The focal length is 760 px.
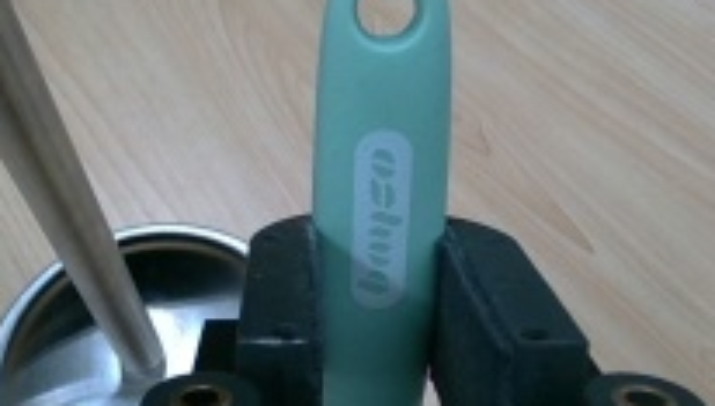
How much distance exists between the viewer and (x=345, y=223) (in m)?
0.097

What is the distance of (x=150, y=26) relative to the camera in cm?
43.9

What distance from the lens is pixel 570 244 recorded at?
14.31 inches

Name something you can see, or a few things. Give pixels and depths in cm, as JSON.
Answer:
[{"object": "teal handle", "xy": [376, 182], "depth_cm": 9.5}]

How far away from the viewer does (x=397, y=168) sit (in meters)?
0.094

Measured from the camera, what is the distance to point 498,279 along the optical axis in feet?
0.287

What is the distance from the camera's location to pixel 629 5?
1.497ft

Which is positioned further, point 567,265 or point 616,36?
point 616,36

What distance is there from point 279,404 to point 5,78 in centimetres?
12.6

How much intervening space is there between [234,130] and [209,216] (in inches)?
2.17

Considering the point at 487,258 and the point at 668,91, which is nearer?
the point at 487,258

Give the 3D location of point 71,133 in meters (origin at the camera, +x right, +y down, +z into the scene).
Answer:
(-0.153, -0.037, 0.394)

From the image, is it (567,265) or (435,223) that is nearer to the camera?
(435,223)

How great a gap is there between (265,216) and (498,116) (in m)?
0.136

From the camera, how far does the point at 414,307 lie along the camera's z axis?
0.102 meters

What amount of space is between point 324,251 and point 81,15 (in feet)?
1.307

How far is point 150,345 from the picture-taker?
29.7 cm

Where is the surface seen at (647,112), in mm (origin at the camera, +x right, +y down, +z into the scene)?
(152, -47, 410)
